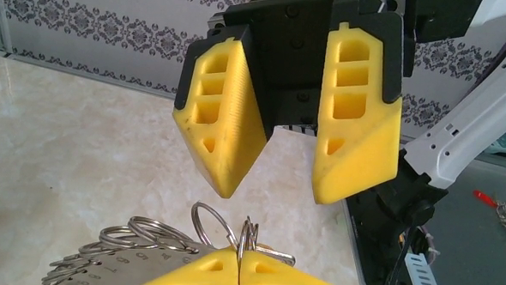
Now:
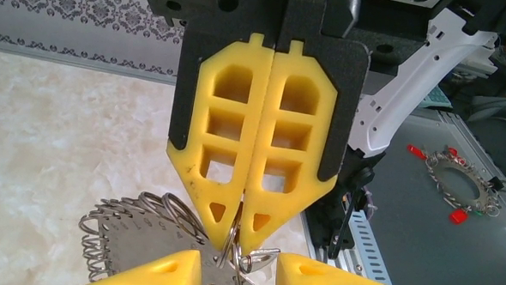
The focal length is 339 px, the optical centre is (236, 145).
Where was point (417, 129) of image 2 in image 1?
[485, 175]
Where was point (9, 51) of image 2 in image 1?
[85, 77]
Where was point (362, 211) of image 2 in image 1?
[422, 255]
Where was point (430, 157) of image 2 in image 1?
[502, 205]
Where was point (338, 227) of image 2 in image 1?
[393, 266]
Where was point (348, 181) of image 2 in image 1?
[404, 212]
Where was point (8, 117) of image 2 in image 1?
[77, 131]
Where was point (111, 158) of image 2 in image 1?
[165, 175]
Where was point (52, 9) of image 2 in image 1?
[126, 42]
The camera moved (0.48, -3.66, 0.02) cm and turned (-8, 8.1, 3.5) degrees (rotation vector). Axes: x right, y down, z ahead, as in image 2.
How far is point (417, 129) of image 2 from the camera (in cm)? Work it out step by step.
Same point in image 1: (485, 175)
Lens distortion: small
Corrected for the turn = (485, 175) rotated by (8, -8.1, -3.5) degrees = (418, 114)
Shift in y = 114 − 129 = -15 px
Pixels from centre = 114 − 145 = -31 px
Depth = (focal length × move down − pixels from centre × move ahead) ÷ shift = (339 × (-3.66) − (-31) × 0.02) ÷ (-15) = (-1240.74 − (-0.62)) ÷ (-15) = -1240.12 ÷ (-15) = 82.7 cm
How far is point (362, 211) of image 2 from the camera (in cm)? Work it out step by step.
Same point in image 1: (422, 255)
Lens distortion: small
Corrected for the turn = (422, 255) rotated by (8, -8.1, -3.5) degrees = (363, 190)
Shift in y = 190 − 211 = -21 px
Pixels from centre = 190 − 145 = 45 px
Depth = (focal length × move down − pixels from centre × move ahead) ÷ shift = (339 × (-3.66) − 45 × 0.02) ÷ (-21) = (-1240.74 − 0.9) ÷ (-21) = -1241.64 ÷ (-21) = 59.1 cm
